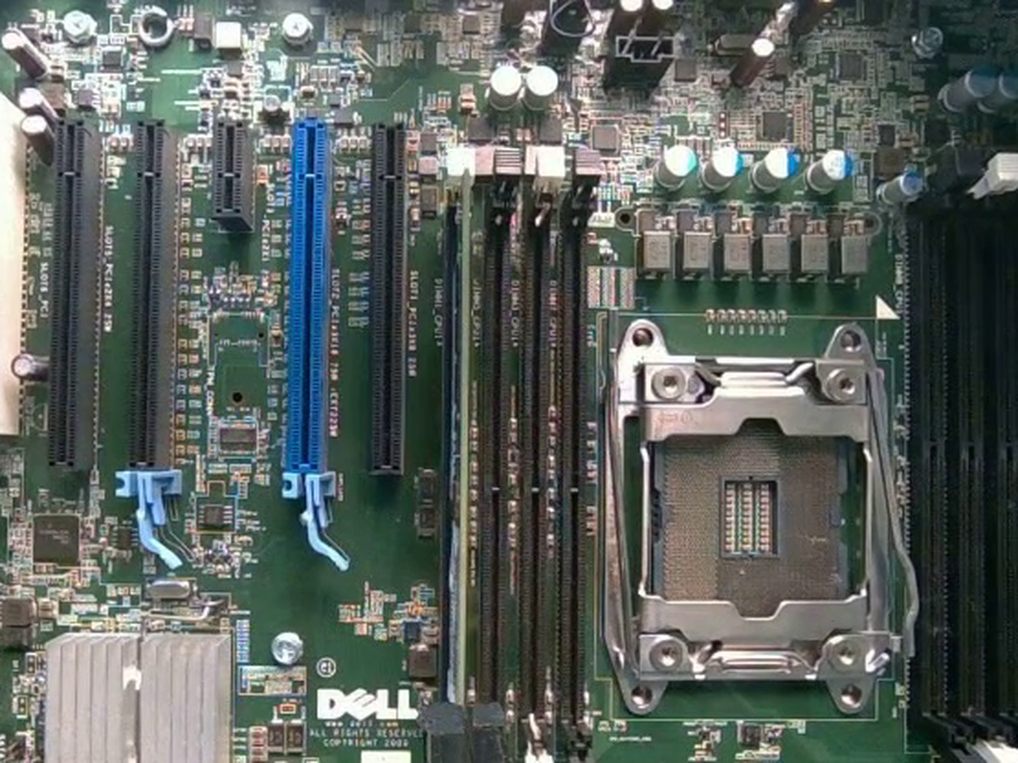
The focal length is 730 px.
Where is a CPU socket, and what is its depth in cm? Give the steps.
Location: (754, 540)
Endpoints: (758, 358), (758, 679)
Apparent size = 679 - 358 = 321 px
Real size ≈ 8.4 cm
Distance = focal length · real size / apparent size = 730 · 8.4 / 321 = 19.1 cm
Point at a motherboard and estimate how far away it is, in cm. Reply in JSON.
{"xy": [340, 367], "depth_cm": 19.2}
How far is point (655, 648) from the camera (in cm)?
18.5
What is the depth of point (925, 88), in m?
0.196
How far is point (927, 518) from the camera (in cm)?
18.9
